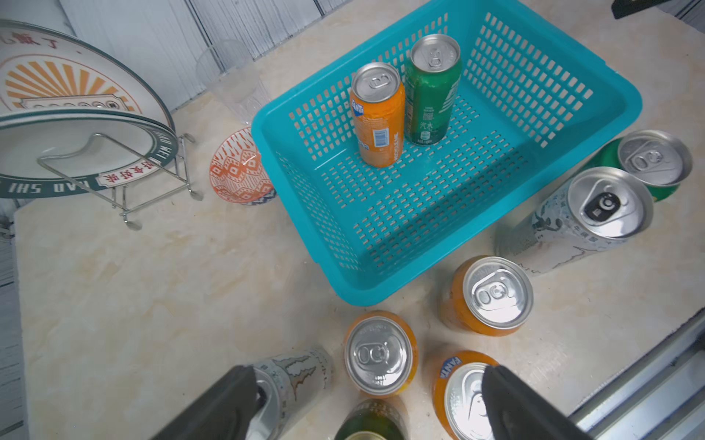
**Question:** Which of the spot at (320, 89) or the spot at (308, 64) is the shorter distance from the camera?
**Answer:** The spot at (320, 89).

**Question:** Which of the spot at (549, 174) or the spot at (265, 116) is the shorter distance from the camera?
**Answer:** The spot at (549, 174).

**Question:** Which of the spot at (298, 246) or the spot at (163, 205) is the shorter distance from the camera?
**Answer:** The spot at (298, 246).

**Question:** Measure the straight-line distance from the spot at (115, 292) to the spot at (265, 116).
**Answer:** Roughly 0.339 meters.

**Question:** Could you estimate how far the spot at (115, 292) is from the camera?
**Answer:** Roughly 0.370 meters.

